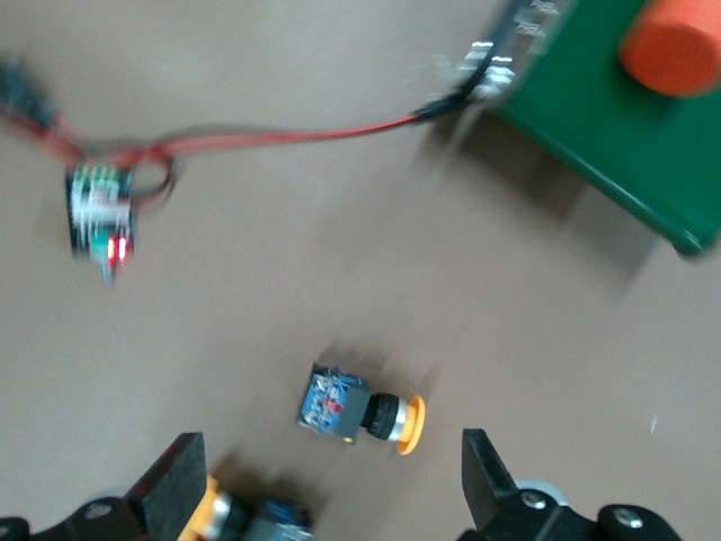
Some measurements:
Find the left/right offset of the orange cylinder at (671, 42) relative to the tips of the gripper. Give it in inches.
Looks like 6.4 inches right.

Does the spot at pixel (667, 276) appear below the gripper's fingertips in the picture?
No.

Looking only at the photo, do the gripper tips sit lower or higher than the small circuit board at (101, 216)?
In the photo, the gripper tips appear lower than the small circuit board at (101, 216).

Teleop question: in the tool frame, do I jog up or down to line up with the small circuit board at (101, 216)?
Shift up.

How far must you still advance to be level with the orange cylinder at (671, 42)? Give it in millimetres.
About 65 millimetres.

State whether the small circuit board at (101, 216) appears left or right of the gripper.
From what I can see, left.

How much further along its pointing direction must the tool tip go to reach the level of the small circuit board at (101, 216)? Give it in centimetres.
Approximately 10.2 centimetres.

